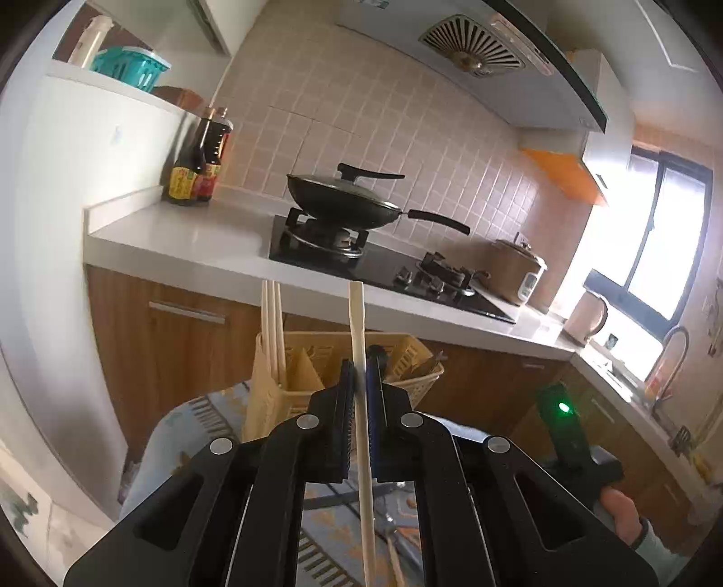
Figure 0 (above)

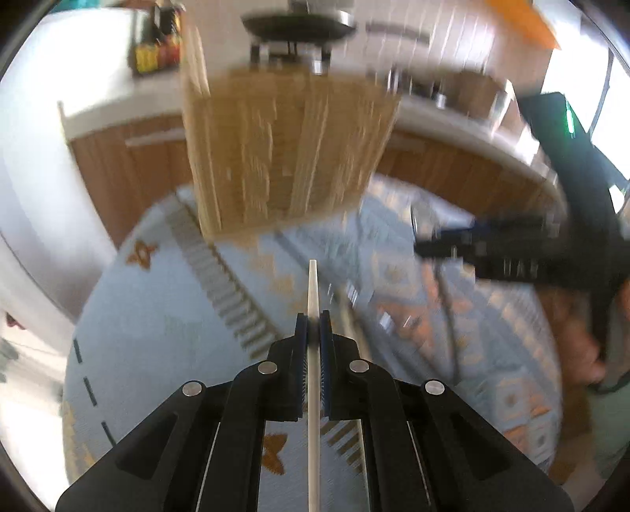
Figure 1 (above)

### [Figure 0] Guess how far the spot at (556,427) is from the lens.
6.3 inches

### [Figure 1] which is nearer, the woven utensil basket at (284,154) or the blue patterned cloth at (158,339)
The blue patterned cloth

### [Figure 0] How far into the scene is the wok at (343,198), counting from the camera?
22.6 inches

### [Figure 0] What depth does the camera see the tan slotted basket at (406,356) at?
12.2 inches

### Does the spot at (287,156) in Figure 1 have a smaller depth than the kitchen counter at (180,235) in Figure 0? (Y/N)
Y

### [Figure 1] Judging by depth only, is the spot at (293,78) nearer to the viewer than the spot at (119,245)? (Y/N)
Y

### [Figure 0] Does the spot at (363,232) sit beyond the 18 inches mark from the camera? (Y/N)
Y

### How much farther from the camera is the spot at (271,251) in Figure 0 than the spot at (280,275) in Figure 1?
11.7 inches

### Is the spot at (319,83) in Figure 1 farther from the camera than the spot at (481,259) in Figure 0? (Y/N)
N

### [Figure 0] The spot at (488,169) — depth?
41.0 inches

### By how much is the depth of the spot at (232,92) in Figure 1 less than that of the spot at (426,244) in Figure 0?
39.7 inches

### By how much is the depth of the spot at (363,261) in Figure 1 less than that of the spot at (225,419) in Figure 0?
1.7 inches

